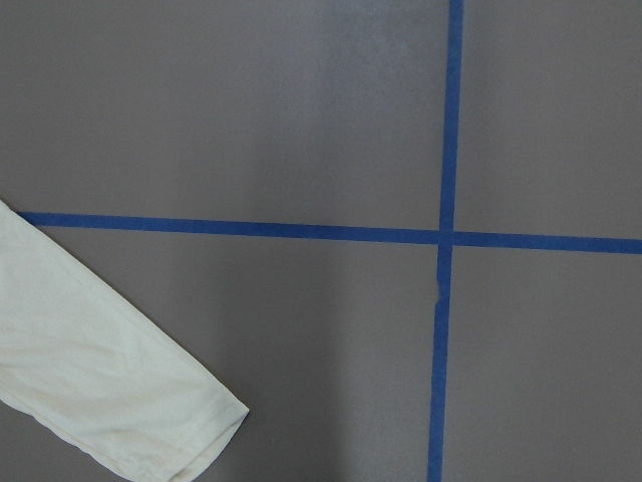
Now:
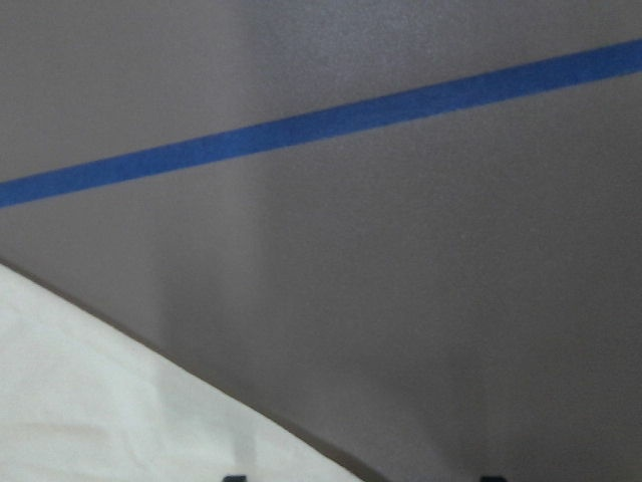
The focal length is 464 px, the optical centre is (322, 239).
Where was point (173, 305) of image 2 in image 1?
[161, 297]
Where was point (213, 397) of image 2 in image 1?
[173, 346]
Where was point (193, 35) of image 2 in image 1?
[200, 167]
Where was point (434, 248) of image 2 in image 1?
[292, 298]
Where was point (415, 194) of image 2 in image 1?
[289, 271]
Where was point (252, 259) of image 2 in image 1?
[206, 284]
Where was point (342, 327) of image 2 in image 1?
[242, 325]
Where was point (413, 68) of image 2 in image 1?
[301, 213]
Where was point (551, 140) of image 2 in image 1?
[352, 262]
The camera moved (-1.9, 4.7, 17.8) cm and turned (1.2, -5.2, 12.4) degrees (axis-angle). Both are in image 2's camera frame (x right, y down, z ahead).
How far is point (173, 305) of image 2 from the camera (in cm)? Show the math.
Same point in image 1: (161, 297)
Lens distortion: small
Without the rotation = (161, 297) rotated by (-1.2, 5.2, -12.4) degrees = (223, 333)
Disparity in x = 223 - 173 = 50 px
Pixels from centre = 223 - 322 = -99 px
Depth = (focal length × move right - pixels from centre × move ahead) / disparity = (464 × (-1.9) - (-99) × 17.8) / 50 = (-881.6 - (-1762.2)) / 50 = 880.6 / 50 = 17.6 cm
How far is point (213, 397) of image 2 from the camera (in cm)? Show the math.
Same point in image 1: (173, 346)
Lens distortion: small
Without the rotation = (173, 346) rotated by (-1.2, 5.2, -12.4) degrees = (244, 378)
Disparity in x = 244 - 213 = 31 px
Pixels from centre = 244 - 322 = -78 px
Depth = (focal length × move right - pixels from centre × move ahead) / disparity = (464 × (-1.9) - (-78) × 17.8) / 31 = (-881.6 - (-1388.4)) / 31 = 506.8 / 31 = 16.3 cm
